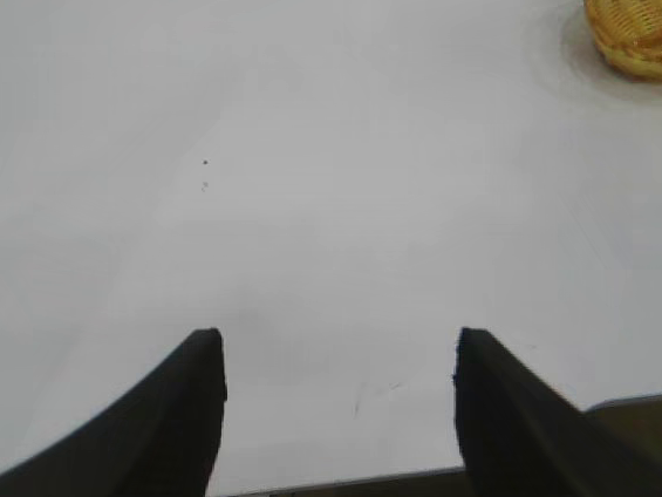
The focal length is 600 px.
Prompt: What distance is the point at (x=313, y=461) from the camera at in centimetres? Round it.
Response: approx. 33 cm

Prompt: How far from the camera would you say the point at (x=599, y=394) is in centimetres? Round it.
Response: approx. 34 cm

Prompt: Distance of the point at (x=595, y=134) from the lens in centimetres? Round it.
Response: approx. 43 cm

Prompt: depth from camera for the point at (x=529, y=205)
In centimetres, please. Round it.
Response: approx. 40 cm

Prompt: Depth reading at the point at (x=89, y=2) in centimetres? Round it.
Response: approx. 53 cm

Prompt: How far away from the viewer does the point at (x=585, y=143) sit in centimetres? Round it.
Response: approx. 43 cm

